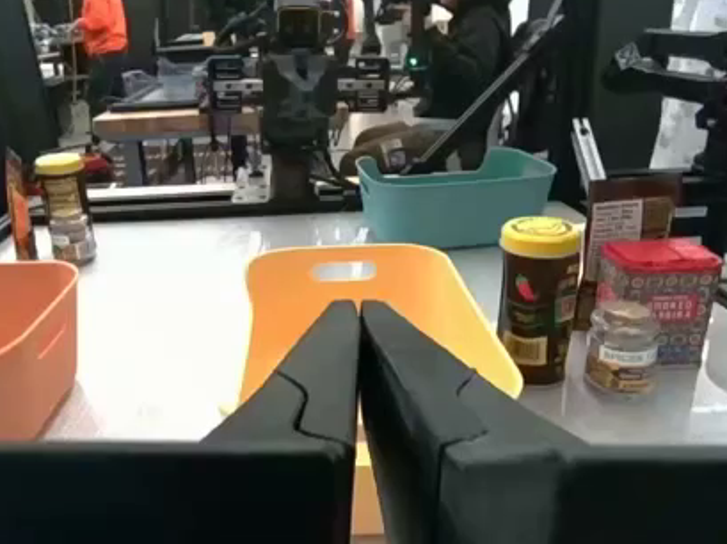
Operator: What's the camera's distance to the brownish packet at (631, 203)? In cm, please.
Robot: Looks like 41.9 cm.
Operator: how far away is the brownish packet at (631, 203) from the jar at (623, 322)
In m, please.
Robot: They're about 0.105 m apart.
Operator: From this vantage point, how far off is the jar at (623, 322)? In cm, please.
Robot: Close to 36.0 cm.
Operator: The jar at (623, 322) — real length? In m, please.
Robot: It's about 0.059 m long.
